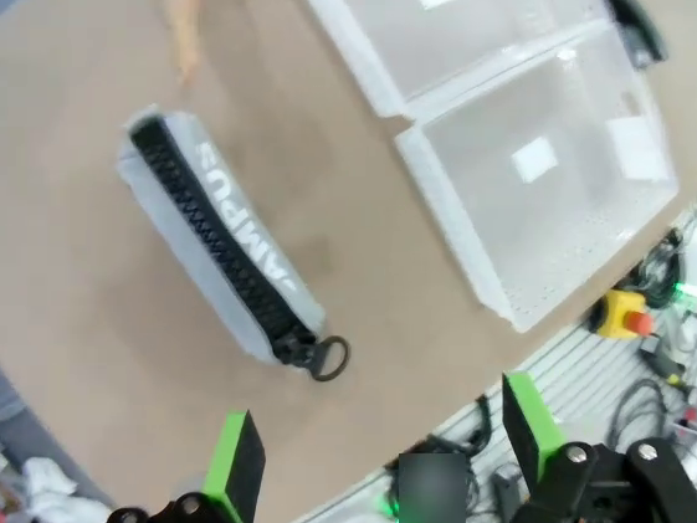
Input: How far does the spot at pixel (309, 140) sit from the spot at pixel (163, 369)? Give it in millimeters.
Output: 243
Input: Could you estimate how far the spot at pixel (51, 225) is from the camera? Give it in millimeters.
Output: 332
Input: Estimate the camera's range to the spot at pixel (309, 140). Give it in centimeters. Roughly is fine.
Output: 39
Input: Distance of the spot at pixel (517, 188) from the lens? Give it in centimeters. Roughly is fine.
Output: 45
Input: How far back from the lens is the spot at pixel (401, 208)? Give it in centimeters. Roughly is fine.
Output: 42
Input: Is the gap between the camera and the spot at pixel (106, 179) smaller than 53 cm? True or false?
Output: true
